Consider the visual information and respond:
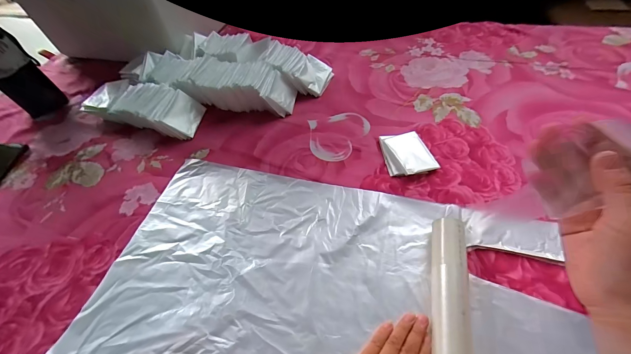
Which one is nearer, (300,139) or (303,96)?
(300,139)

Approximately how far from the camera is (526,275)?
0.332m

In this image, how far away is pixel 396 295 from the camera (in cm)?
32.9

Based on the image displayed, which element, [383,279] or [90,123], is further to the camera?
[90,123]

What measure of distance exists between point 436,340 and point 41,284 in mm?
504

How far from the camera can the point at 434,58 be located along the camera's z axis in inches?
24.12

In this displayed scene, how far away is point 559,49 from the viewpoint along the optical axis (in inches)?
23.45

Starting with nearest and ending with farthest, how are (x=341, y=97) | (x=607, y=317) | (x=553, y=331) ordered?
(x=607, y=317) → (x=553, y=331) → (x=341, y=97)

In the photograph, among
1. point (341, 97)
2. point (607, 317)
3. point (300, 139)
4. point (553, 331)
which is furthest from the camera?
point (341, 97)

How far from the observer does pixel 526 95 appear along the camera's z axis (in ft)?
1.695

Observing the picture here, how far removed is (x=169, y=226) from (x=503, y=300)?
0.455 metres

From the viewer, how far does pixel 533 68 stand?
0.564m

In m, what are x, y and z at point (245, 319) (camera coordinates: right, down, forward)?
(-0.085, 0.174, 0.326)

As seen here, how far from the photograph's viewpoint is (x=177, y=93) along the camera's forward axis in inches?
20.53

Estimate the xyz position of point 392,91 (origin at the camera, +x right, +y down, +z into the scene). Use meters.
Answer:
(0.160, -0.177, 0.557)

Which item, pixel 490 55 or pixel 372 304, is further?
pixel 490 55

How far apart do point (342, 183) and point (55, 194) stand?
0.475 m

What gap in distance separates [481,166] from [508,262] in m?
0.157

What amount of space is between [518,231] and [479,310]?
12.9 centimetres

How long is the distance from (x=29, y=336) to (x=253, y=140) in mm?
390

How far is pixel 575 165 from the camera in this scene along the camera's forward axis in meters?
0.199

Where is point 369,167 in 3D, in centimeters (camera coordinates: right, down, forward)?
(8.9, -1.6, 44.6)

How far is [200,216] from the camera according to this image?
0.411 metres
